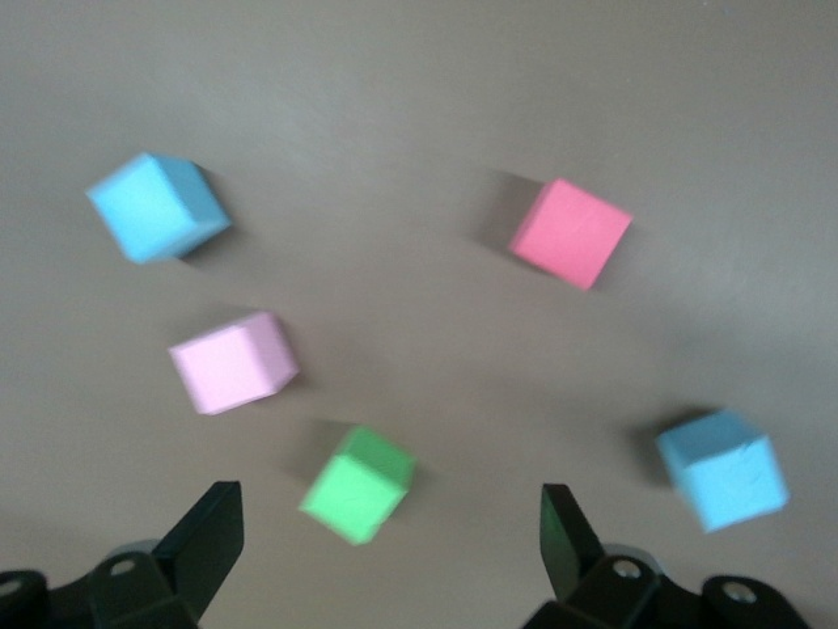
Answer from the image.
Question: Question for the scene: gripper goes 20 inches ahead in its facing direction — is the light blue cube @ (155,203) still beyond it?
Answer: no

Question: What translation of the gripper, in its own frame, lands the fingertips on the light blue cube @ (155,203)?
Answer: 7.5 inches to the left, 5.1 inches up and 8.8 inches forward

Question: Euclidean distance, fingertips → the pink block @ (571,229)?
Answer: 10.1 inches

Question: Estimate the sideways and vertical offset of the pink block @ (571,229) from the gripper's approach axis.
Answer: 4.5 inches to the right and 4.3 inches up

